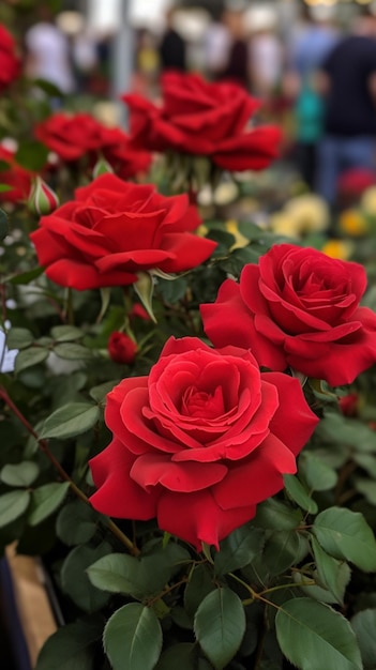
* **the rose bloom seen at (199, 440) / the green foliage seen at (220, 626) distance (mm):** 91
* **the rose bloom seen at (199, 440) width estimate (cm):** 11.2
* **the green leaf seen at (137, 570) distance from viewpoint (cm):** 54.8
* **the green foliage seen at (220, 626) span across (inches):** 0.9
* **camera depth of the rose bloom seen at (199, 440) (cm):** 52.0
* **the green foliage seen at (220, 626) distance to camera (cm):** 53.1
